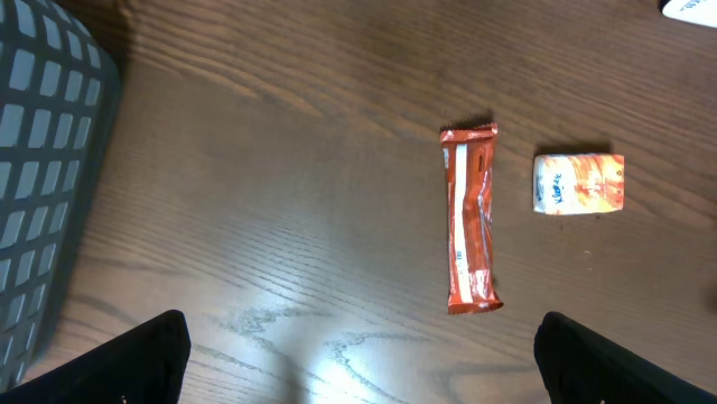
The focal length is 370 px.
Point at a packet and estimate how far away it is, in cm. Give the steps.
Position in the image: (578, 180)
Edges: (534, 184), (623, 184)
Span in the image = 623 - 534 = 89 px
Actual span: about 7.8 cm
Distance from the camera = focal length * actual span / span in the image = 370 * 7.8 / 89 = 32.4 cm
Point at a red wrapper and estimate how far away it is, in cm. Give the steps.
Position in the image: (468, 145)
Edges: (468, 130), (474, 312)
Span in the image = sqrt((474 - 468)^2 + (312 - 130)^2) = 182 px
Actual span: about 17.8 cm
Distance from the camera = focal length * actual span / span in the image = 370 * 17.8 / 182 = 36.2 cm
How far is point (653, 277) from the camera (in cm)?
37.0
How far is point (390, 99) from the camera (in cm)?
34.8
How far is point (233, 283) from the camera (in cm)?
36.0
